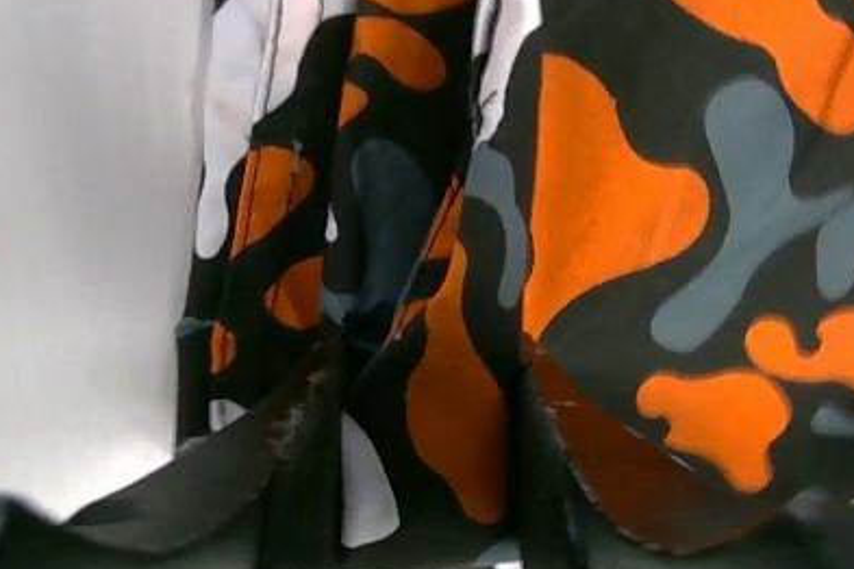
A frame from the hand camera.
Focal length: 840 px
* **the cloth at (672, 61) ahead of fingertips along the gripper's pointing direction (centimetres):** 4.0
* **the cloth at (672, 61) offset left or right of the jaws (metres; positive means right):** 0.045
